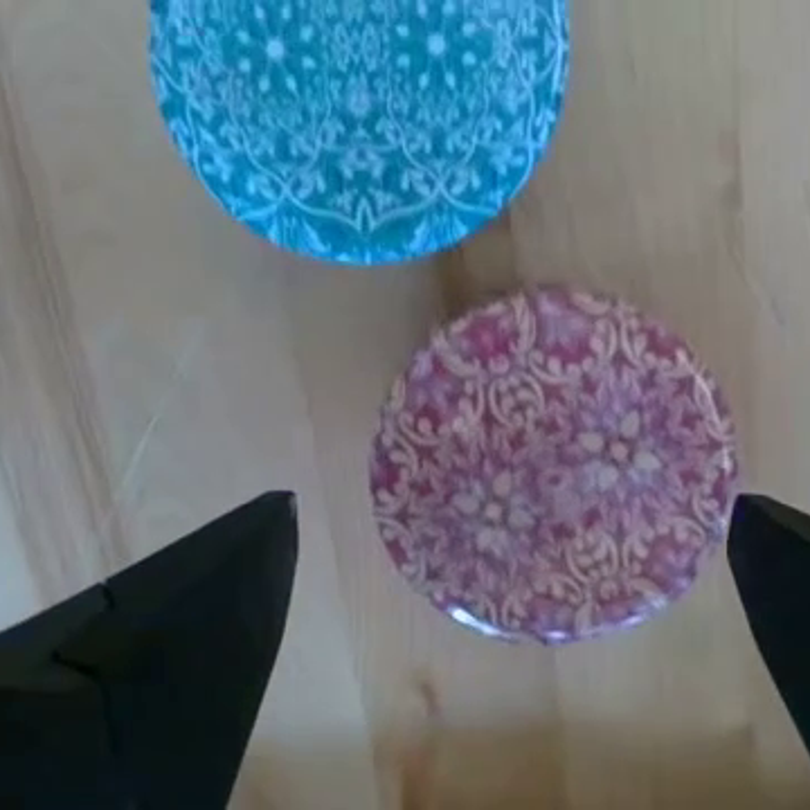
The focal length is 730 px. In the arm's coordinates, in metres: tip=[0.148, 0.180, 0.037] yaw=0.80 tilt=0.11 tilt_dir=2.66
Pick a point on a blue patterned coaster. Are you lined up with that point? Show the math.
Blue patterned coaster: pixel (361, 113)
Going straight down, the gripper lands at: (522, 505)
Offset right in the picture ≈ -0.024 m
Offset up in the picture ≈ 0.059 m
Picture right, in the arm's axes = (cos(yaw), sin(yaw)) = (cos(0.80), sin(0.80)) = (0.697, 0.717)
Picture up, in the arm's axes = (-sin(yaw), cos(yaw)) = (-0.717, 0.697)
Move = offset right × picture right + offset up × picture up = -0.024 × (0.697, 0.717) + 0.059 × (-0.717, 0.697) = (-0.059, 0.024) m
New position = tip + move = (0.148, 0.180) + (-0.059, 0.024) = (0.089, 0.204) m
Distance to move = √((-0.059)² + 0.024²) = 0.064 m
Lined up (within 0.02 m)? 0.064 ≥ 0.02, so no
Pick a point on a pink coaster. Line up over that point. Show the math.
Pink coaster: pixel (552, 460)
Going straight down, the gripper lands at: (522, 505)
Offset right in the picture ≈ 0.004 m
Offset up in the picture ≈ 0.007 m
Picture right, in the arm's axes = (cos(yaw), sin(yaw)) = (cos(0.80), sin(0.80)) = (0.697, 0.717)
Picture up, in the arm's axes = (-sin(yaw), cos(yaw)) = (-0.717, 0.697)
Move = offset right × picture right + offset up × picture up = 0.004 × (0.697, 0.717) + 0.007 × (-0.717, 0.697) = (-0.002, 0.008) m
New position = tip + move = (0.148, 0.180) + (-0.002, 0.008) = (0.146, 0.188) m
Distance to move = √((-0.002)² + 0.008²) = 0.008 m
Lined up to begin with (within 0.02 m)? 0.008 < 0.02, so yes
